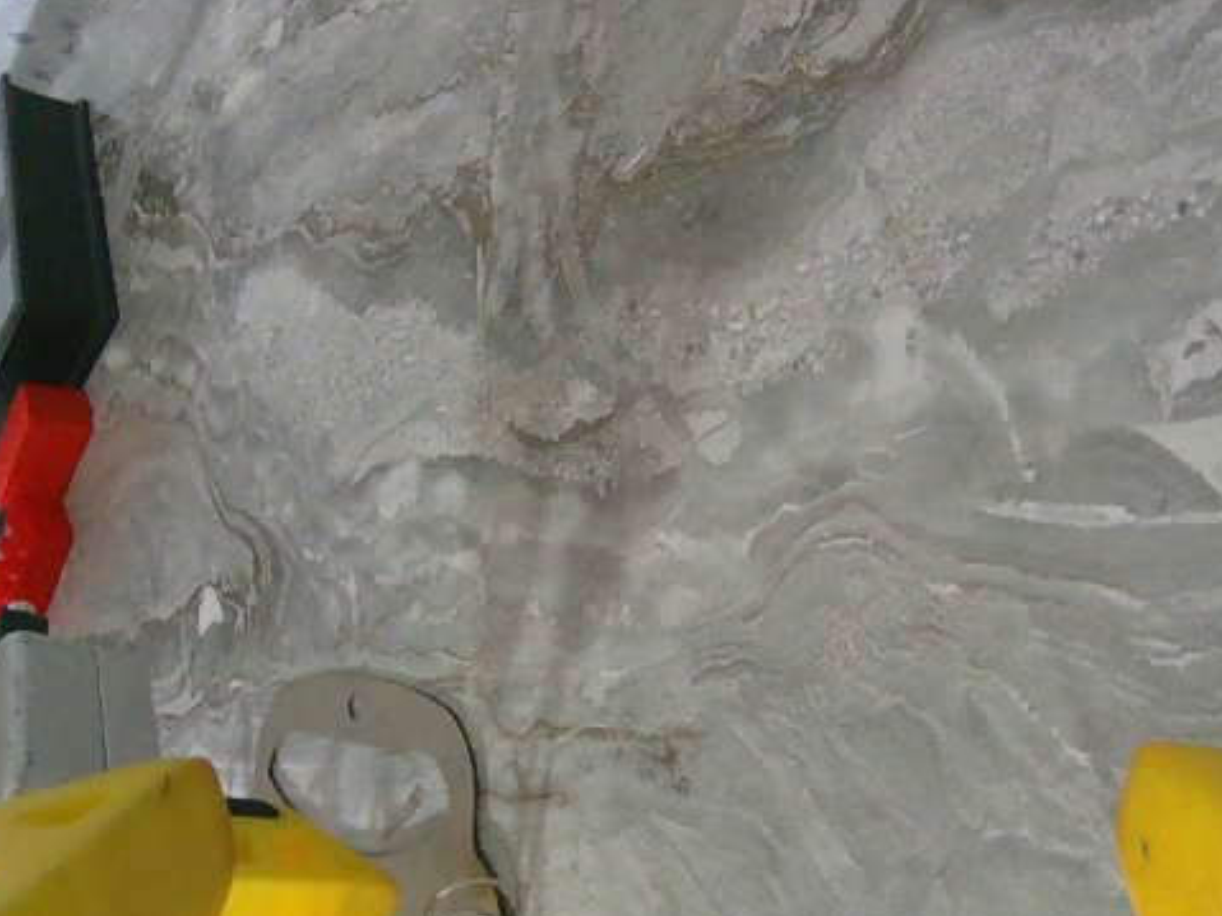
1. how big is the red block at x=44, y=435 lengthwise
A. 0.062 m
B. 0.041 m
A. 0.062 m
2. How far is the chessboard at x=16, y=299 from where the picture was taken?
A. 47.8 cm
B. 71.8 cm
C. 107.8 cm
A. 47.8 cm
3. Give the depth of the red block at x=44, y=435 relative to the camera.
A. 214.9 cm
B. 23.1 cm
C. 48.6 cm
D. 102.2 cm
C. 48.6 cm
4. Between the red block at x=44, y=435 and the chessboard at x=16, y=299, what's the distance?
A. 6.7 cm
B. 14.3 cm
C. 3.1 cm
A. 6.7 cm
